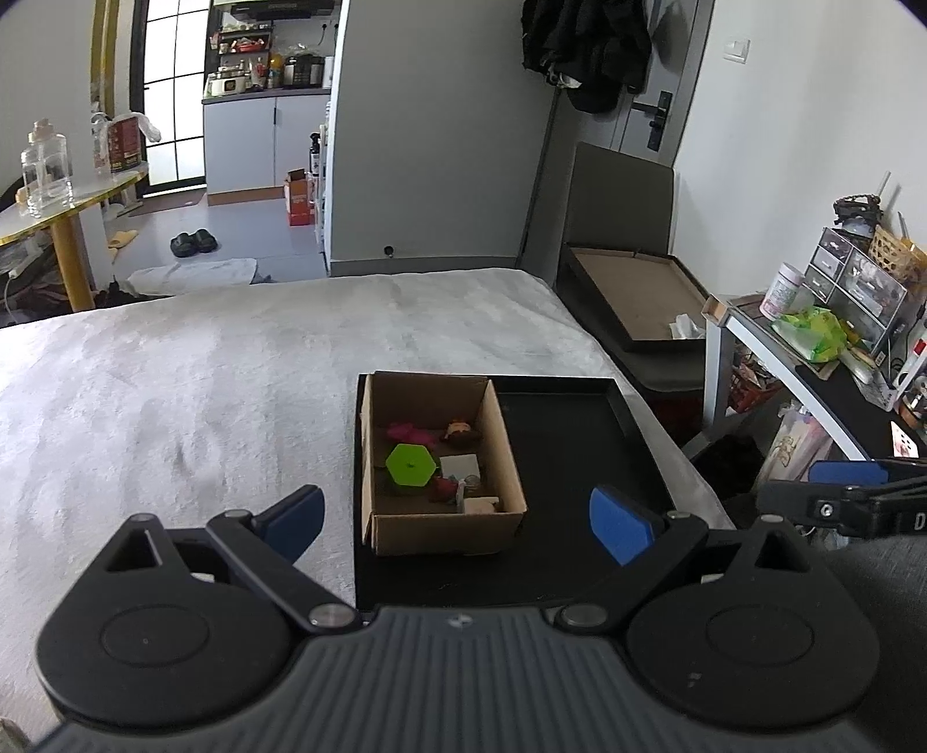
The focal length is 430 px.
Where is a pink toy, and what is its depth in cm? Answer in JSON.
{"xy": [400, 432], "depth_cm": 49.1}
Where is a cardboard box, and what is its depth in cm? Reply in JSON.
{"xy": [400, 524], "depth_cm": 35.6}
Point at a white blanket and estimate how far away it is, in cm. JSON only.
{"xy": [185, 409], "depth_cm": 51.2}
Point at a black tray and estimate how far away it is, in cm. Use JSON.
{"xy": [574, 435], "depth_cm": 58.3}
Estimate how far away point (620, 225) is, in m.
0.997
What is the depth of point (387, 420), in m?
0.516
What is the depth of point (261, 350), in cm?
63.8
